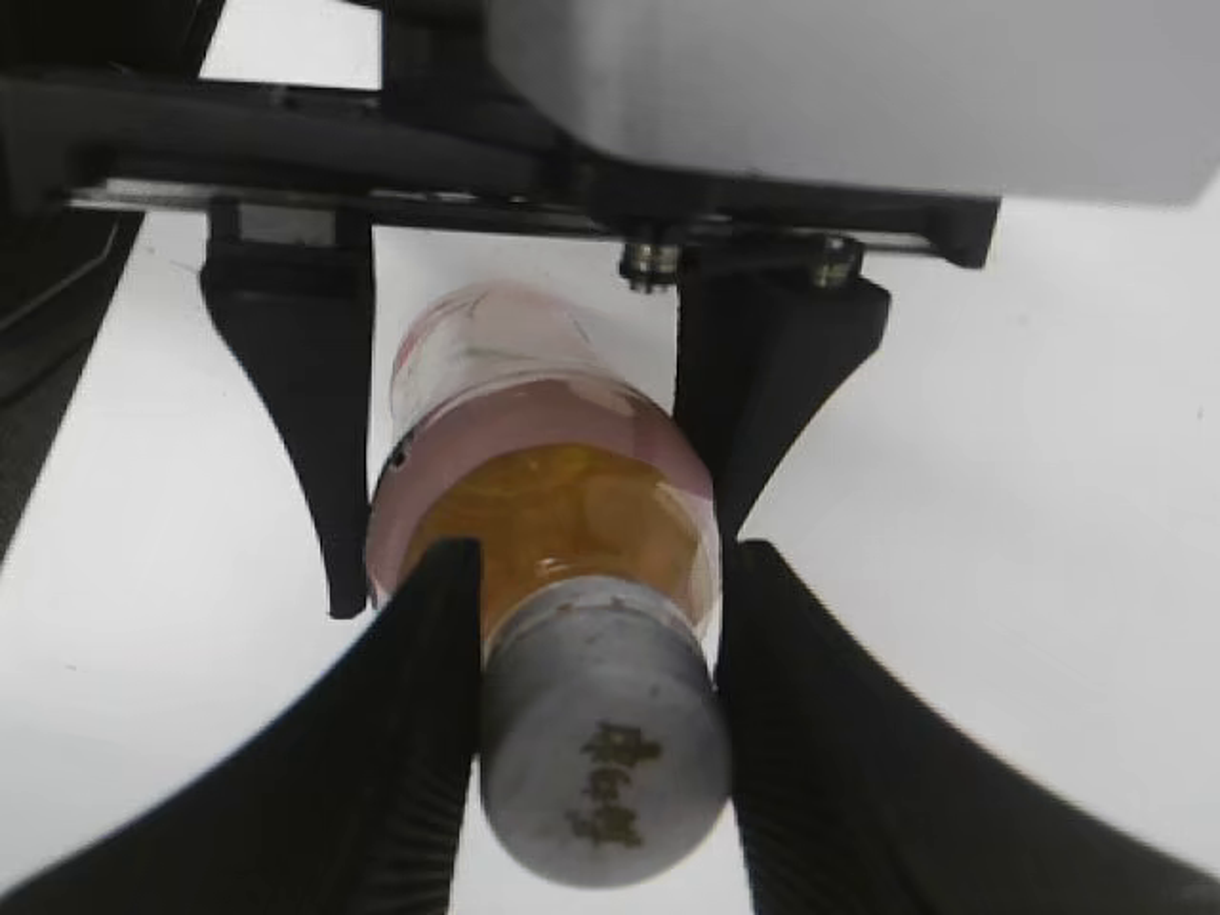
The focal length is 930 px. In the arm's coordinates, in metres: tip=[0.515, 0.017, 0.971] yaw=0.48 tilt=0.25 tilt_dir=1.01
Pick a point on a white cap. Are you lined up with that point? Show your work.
White cap: at (607, 772)
Spot straight below the gripper: (605, 619)
Gap right in the image ≈ -0.005 m
Gap up in the image ≈ -0.004 m
Image right, in the arm's axes = (cos(yaw), sin(yaw)) = (cos(0.48), sin(0.48)) = (0.887, 0.462)
Image up, in the arm's axes = (-sin(yaw), cos(yaw)) = (-0.462, 0.887)
Move = gap right × image right + gap up × image up = -0.005 × (0.887, 0.462) + (-0.004) × (-0.462, 0.887) = (-0.003, -0.006) m
Target = tip + move = (0.515, 0.017) + (-0.003, -0.006) = (0.512, 0.011) m
Length of the move = √((-0.003)² + (-0.006)²) = 0.007 m
Lined up (within 0.02 m)? 0.007 < 0.02, so yes
